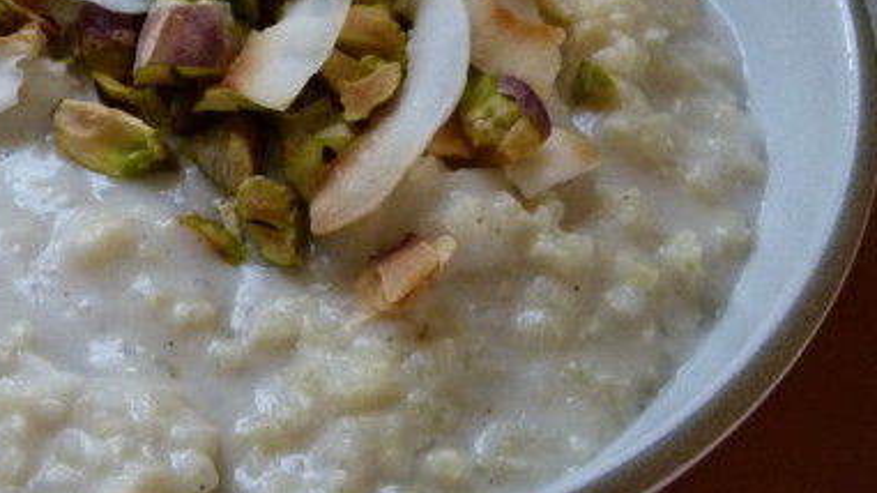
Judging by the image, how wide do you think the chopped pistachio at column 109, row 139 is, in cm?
0.7 cm.
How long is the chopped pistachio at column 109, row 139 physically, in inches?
0.6 in.
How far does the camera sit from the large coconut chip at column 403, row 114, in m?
0.282 m.
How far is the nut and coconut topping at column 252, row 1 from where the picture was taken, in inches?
11.7 in.
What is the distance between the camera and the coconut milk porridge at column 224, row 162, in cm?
28.4 cm.
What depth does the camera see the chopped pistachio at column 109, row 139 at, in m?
0.286 m.
